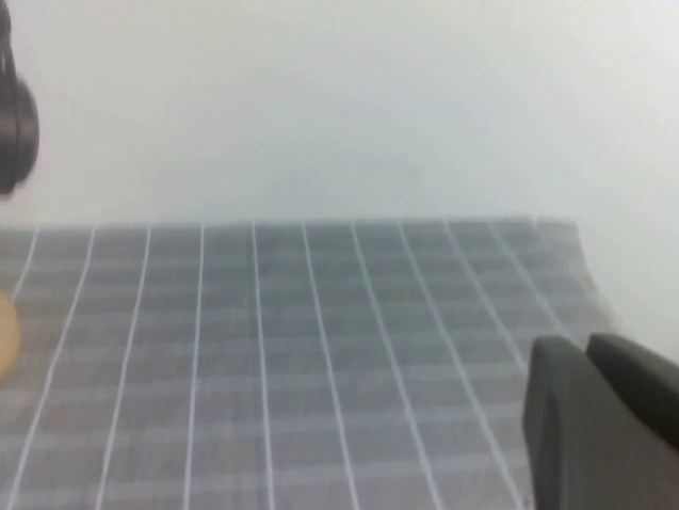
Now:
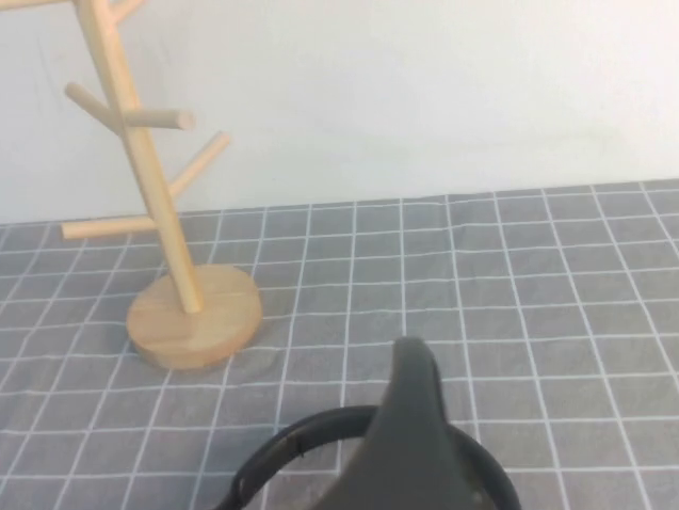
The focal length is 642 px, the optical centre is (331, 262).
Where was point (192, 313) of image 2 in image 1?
out of view
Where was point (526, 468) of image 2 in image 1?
out of view
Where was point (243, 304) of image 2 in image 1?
out of view
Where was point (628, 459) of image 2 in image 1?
out of view
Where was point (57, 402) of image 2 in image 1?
out of view
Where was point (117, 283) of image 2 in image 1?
out of view
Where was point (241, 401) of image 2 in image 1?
out of view
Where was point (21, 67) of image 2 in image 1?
out of view
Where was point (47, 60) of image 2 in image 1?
out of view
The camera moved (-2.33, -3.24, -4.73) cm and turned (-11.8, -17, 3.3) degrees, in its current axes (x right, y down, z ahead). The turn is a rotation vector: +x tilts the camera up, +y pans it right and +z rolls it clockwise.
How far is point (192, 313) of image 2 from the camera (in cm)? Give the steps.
Same point in image 1: out of view, so can't triangulate
Estimated depth ≈ 56.4 cm
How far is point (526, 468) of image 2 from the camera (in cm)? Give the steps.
Same point in image 1: out of view, so can't triangulate
Estimated depth ≈ 42.5 cm
